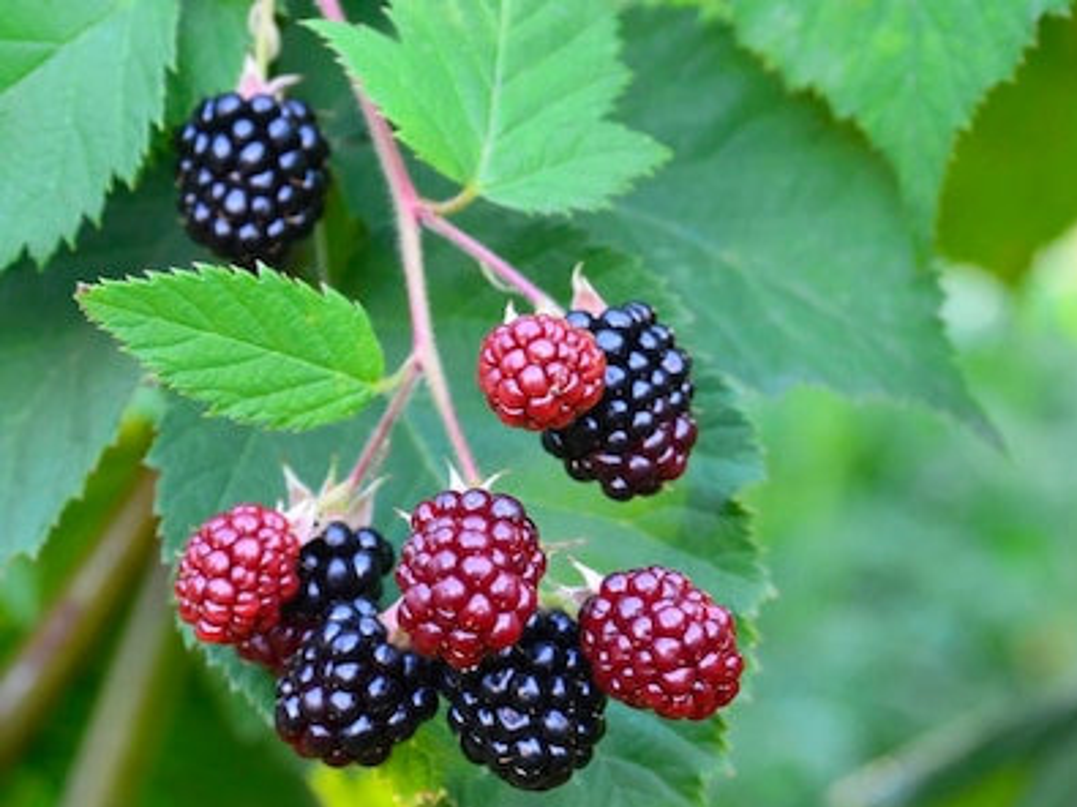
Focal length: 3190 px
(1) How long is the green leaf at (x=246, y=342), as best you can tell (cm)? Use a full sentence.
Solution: The estimate for the length of the green leaf at (x=246, y=342) is 3.6 centimetres.
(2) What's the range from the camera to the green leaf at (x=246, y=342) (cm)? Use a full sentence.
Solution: The scene depth at the green leaf at (x=246, y=342) is 37.1 centimetres.
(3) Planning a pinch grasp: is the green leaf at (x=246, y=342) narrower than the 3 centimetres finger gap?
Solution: yes
